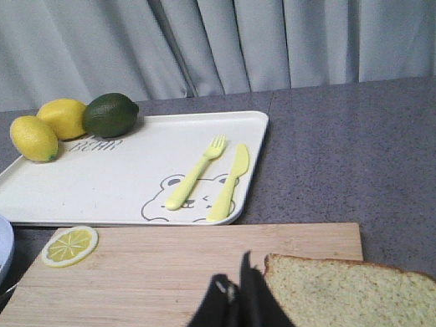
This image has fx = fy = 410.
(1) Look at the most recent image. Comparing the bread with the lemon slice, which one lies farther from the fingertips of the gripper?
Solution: the lemon slice
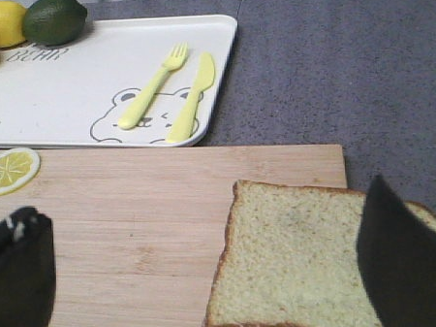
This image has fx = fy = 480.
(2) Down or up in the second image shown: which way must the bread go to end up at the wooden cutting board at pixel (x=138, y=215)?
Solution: up
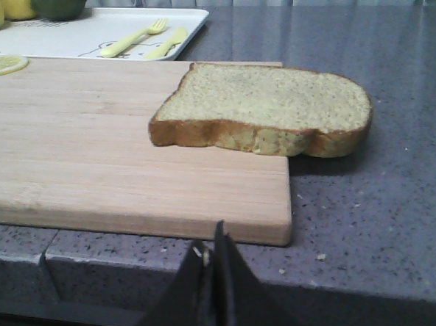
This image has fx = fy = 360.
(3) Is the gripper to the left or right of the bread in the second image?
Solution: left
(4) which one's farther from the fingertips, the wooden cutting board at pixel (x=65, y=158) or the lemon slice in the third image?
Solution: the lemon slice
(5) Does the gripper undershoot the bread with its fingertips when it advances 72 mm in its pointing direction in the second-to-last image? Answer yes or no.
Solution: yes
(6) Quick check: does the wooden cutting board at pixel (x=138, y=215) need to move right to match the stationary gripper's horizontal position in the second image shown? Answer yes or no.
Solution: yes
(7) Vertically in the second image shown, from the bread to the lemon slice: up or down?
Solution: up
